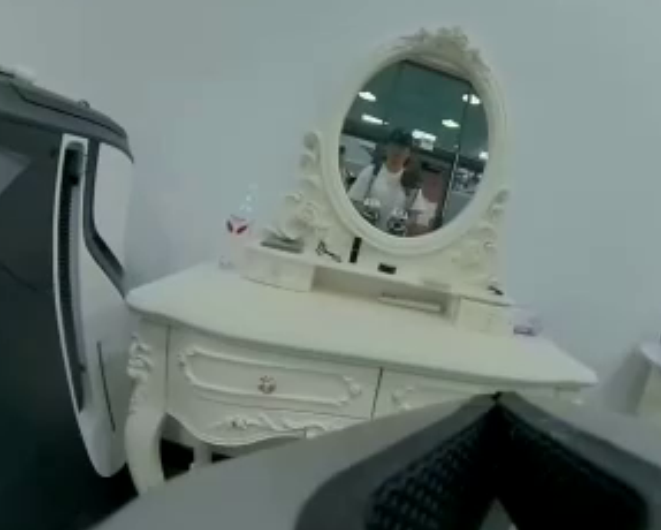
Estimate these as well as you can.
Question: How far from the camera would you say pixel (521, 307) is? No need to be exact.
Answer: 0.96 m

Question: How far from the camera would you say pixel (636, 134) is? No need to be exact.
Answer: 0.85 m

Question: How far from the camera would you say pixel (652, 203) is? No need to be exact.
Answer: 0.87 m

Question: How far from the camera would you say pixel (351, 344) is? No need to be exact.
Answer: 0.67 m

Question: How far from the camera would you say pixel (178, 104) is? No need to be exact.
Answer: 0.98 m

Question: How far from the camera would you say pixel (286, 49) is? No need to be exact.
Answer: 0.93 m

